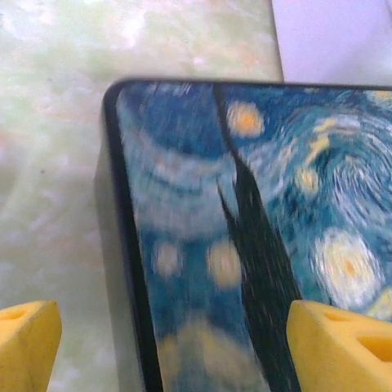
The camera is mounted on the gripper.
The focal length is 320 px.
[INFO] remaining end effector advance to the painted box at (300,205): 4 cm.
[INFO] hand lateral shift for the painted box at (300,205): 5 cm to the right.
